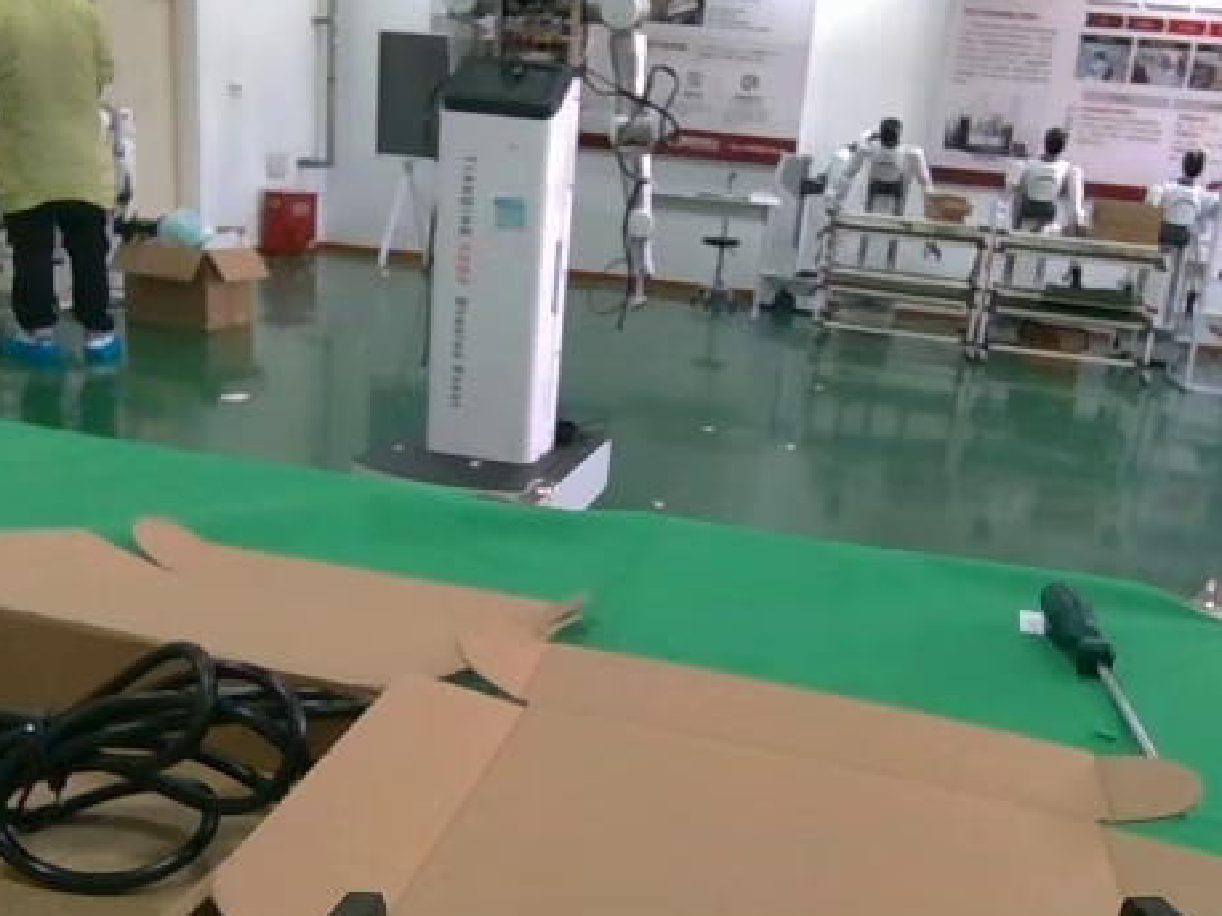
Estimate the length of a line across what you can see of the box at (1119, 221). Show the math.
Actual size ≈ 36.8 cm
Edge pixels: (1091, 218), (1160, 226)
Size in the image = √((1160 - 1091)² + (226 - 218)²) = 69 px
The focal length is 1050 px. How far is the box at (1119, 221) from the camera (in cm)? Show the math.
Distance = focal length · actual size / size in the image = 1050 · 36.8 / 69 = 560.0 cm
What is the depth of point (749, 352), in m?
5.53
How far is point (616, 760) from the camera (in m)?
0.45
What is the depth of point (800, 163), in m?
6.21
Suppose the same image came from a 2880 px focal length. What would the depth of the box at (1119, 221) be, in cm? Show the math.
Distance = focal length · actual size / size in the image = 2880 · 36.8 / 69 = 1536.0 cm
